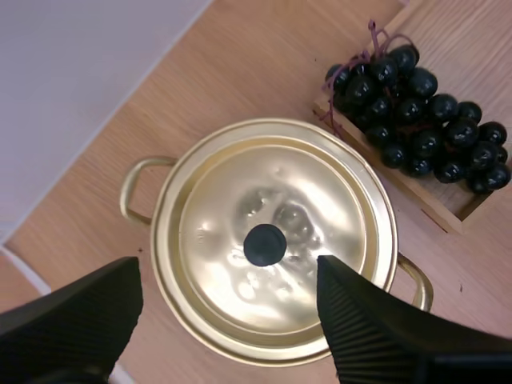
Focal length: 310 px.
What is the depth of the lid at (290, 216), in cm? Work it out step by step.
Actual span ≈ 17.0 cm
Endpoints: (187, 328), (353, 150)
Apparent span = √((353 - 187)² + (328 - 150)²) = 243 px
Depth = focal length × actual span / apparent span = 310 × 17.0 / 243 = 21.7 cm
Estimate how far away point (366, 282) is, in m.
0.09
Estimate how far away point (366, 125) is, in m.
0.25
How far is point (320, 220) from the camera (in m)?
0.21
